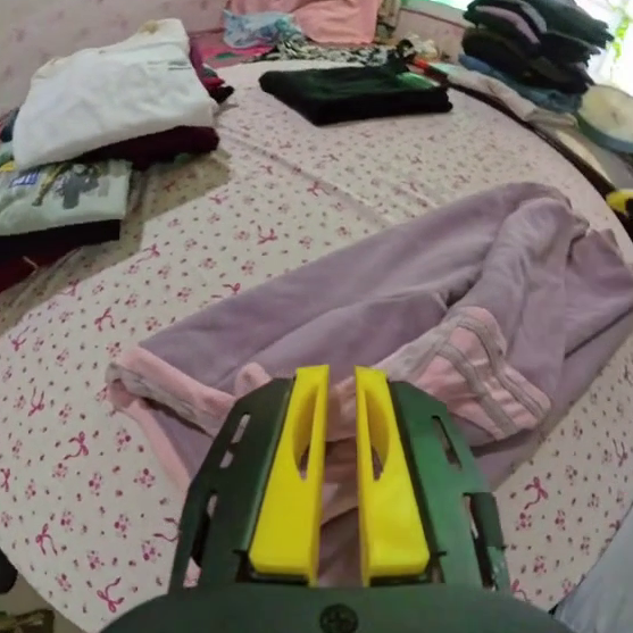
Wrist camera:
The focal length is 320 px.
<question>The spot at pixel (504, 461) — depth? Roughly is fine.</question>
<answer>8 in</answer>
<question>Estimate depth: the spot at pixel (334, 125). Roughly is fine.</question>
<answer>22 in</answer>
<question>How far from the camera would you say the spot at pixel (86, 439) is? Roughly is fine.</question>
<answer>9 in</answer>
